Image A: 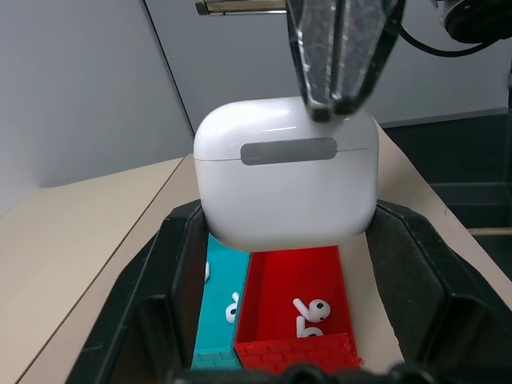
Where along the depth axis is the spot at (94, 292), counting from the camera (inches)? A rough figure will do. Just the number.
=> 14
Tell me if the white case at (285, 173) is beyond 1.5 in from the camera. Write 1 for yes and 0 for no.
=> 1
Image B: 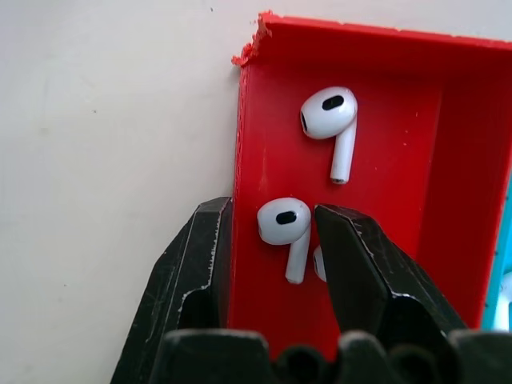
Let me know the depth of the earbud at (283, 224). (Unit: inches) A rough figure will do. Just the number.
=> 4
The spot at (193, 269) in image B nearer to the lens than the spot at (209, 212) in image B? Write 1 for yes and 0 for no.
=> 1
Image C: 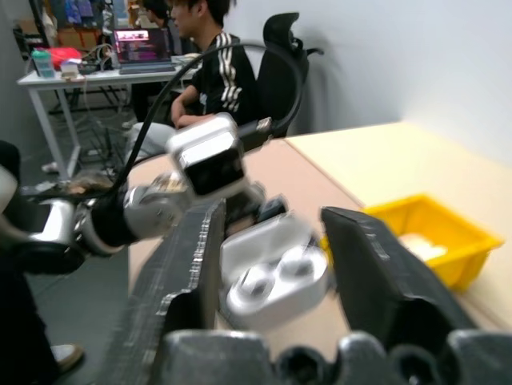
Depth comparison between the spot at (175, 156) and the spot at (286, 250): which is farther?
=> spot at (175, 156)
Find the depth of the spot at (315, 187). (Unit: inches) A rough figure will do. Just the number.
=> 24
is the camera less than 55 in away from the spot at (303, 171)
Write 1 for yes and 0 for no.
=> 1
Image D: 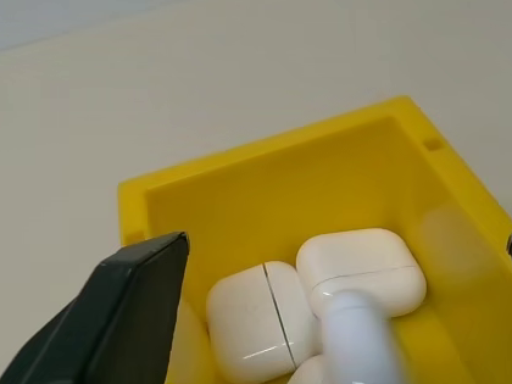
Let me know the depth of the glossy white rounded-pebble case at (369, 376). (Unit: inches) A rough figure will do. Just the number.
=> 6
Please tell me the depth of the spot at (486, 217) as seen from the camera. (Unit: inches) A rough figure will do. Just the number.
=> 5
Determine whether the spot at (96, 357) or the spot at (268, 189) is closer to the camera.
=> spot at (96, 357)
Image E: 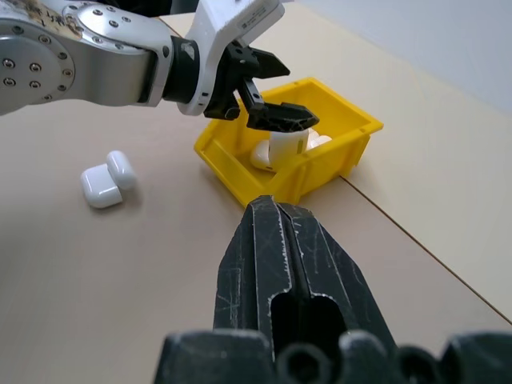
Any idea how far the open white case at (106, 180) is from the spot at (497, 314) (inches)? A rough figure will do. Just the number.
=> 16
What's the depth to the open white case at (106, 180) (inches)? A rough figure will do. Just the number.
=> 13
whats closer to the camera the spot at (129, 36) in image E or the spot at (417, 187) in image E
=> spot at (129, 36) in image E
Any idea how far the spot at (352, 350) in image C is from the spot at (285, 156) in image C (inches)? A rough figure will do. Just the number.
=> 28
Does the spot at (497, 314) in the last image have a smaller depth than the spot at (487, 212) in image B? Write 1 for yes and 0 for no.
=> 0
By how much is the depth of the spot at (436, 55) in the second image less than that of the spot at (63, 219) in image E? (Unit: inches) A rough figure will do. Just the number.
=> 9
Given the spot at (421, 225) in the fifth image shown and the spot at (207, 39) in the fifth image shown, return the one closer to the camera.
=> spot at (207, 39) in the fifth image shown
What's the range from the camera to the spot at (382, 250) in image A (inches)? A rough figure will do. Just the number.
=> 3
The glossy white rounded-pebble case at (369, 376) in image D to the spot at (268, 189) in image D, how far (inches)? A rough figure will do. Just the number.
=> 3
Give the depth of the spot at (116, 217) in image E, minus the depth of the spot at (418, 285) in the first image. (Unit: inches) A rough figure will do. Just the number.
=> 10
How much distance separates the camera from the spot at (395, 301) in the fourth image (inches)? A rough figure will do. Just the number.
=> 7
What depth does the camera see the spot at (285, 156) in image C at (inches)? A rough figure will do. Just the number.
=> 29
